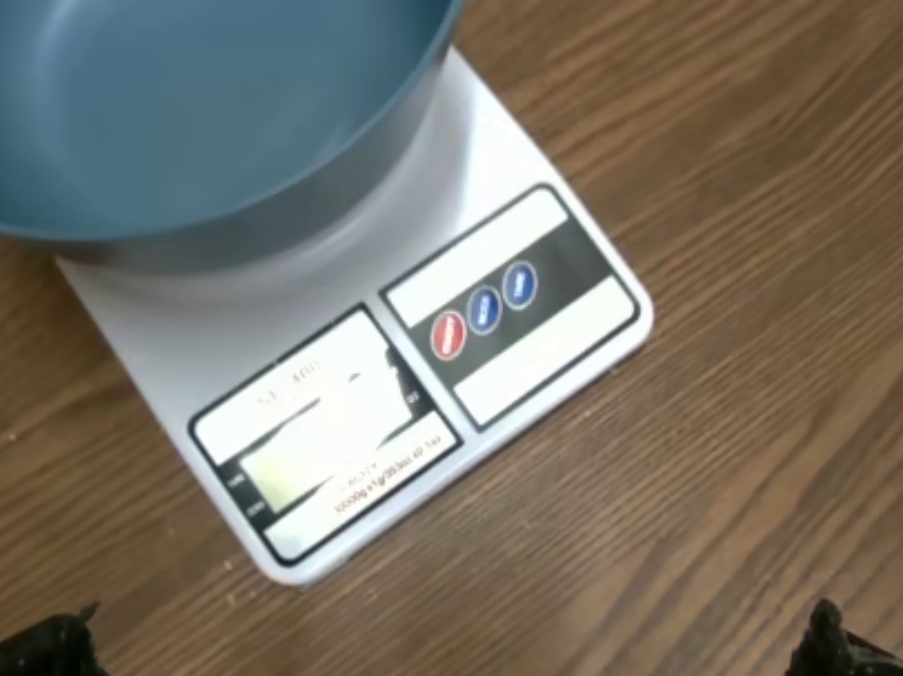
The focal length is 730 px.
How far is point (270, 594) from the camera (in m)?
0.233
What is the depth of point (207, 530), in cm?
23.7
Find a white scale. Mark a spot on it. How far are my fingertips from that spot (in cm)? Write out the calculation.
Where the fingertips would meet: at (447, 657), depth ~ 9.5 cm
White scale: at (345, 365), depth ~ 22.9 cm
Forward = object depth - fingertip depth = 22.9 - 9.5 = 13.4 cm
Right of the fingertips ~ -3.3 cm
Down from the fingertips ~ -4.5 cm
Straight-line distance = sqrt(forward**2 + right**2 + down**2) = sqrt(13.4**2 + (-3.3)**2 + (-4.5)**2) = 14.5 cm
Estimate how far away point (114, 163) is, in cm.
22.5
